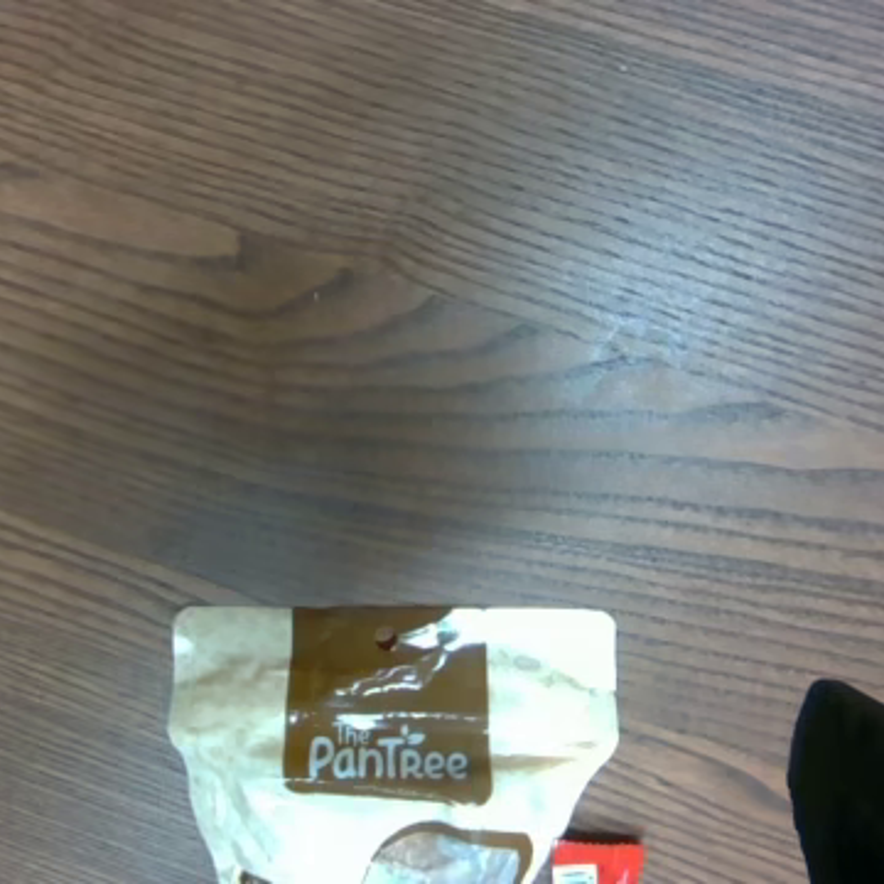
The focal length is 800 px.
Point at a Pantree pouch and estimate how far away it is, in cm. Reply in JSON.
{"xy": [394, 732], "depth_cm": 27.1}
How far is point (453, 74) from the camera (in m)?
0.25
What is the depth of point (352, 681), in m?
0.28
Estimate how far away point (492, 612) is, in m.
0.28
